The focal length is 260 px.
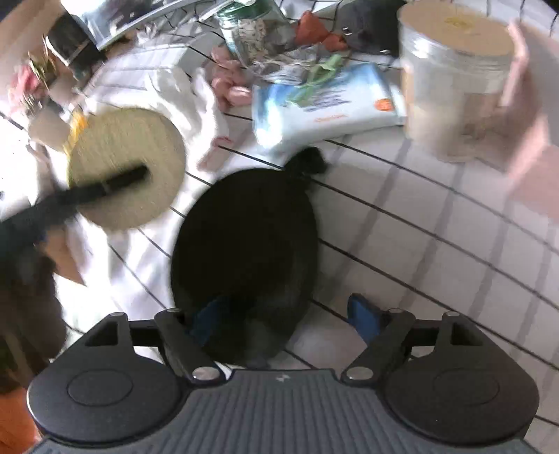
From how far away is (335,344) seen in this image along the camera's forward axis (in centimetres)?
15.3

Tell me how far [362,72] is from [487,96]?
5.12 inches

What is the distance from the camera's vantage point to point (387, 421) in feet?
0.13

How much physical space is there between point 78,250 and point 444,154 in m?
0.43

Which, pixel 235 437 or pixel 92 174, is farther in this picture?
pixel 92 174

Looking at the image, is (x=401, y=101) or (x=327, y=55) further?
(x=327, y=55)

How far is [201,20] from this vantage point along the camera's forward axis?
1.102 ft

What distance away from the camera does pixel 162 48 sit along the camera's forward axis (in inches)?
11.53

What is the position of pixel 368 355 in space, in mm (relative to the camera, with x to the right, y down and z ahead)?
(23, 33, 63)

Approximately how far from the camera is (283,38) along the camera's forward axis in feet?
0.72

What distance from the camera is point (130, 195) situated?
0.524ft

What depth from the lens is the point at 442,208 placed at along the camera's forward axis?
15.4 cm

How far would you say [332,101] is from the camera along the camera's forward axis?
0.19 m

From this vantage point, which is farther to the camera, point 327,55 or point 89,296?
point 89,296

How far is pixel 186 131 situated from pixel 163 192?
0.360 ft

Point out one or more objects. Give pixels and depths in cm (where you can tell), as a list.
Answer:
- checked tablecloth [436,244]: 14.9 cm
- clear plastic jar [454,87]

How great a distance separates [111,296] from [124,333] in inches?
8.47

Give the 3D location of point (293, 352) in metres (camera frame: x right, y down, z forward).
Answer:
(0.006, 0.079, 0.160)
